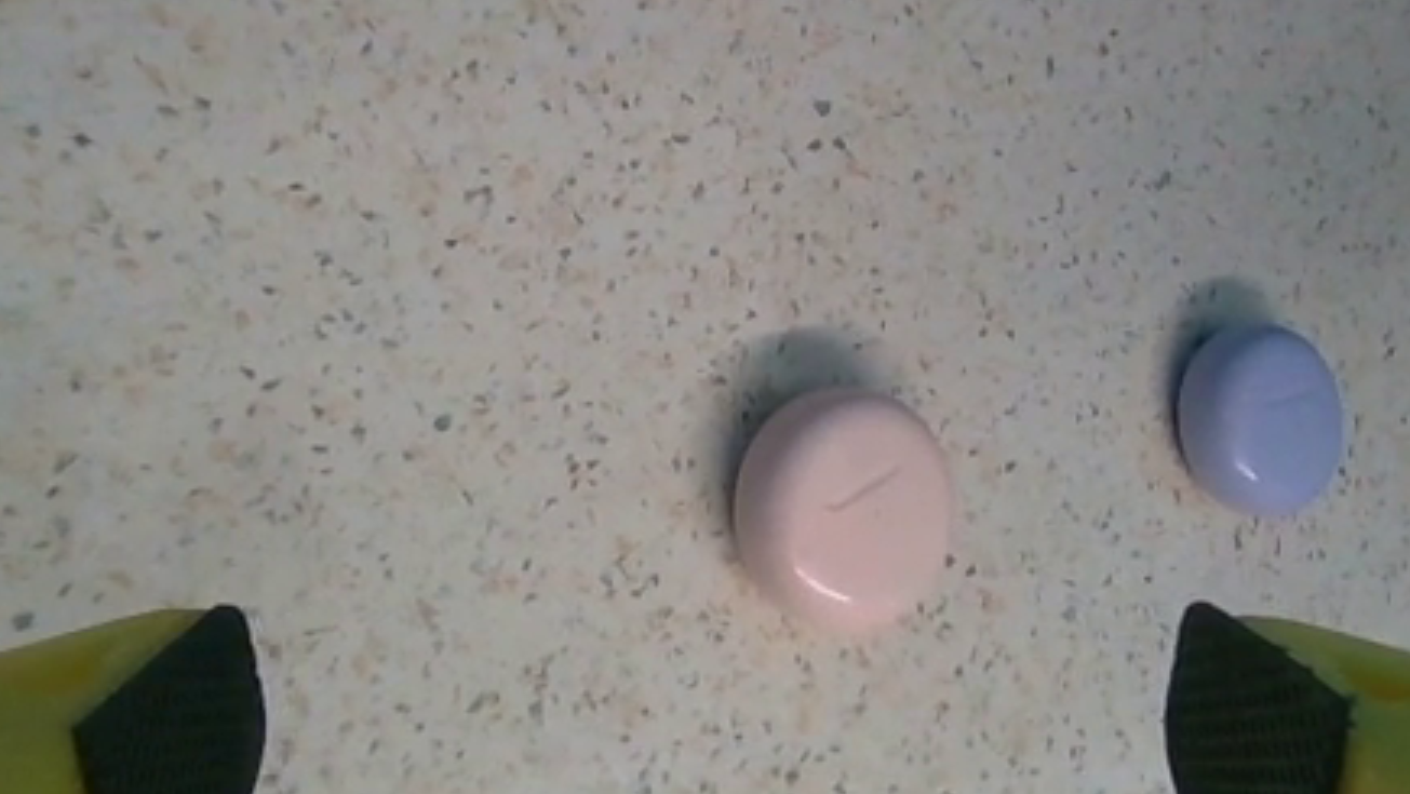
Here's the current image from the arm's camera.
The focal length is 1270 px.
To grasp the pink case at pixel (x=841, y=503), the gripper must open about 4.7cm.
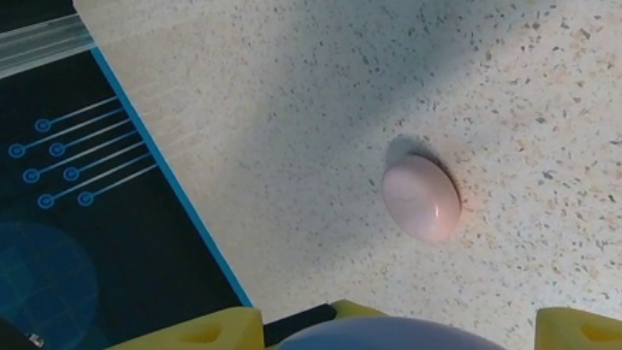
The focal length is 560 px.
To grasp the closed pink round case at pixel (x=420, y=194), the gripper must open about 4.7cm.
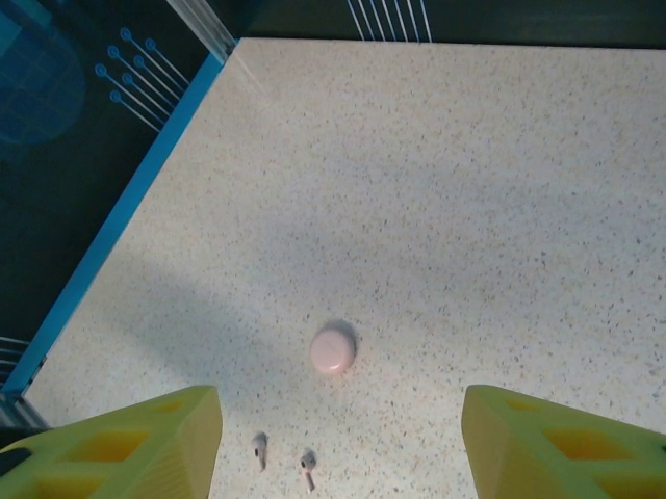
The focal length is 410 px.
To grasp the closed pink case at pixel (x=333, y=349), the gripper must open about 4.8cm.
